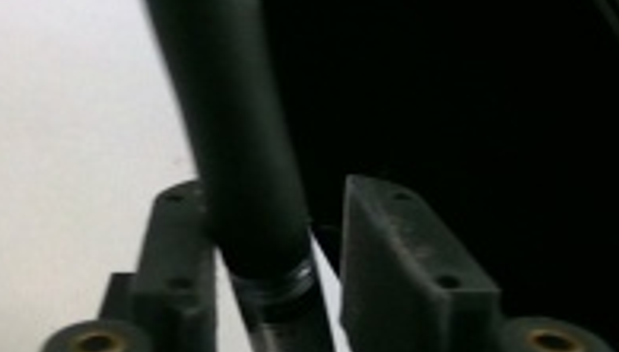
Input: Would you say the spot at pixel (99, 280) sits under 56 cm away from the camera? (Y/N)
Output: Y
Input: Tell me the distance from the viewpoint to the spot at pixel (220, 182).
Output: About 8.7 cm.
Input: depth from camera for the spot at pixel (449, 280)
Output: Roughly 8.1 cm.
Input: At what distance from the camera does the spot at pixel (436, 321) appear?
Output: It's roughly 7.8 cm from the lens.
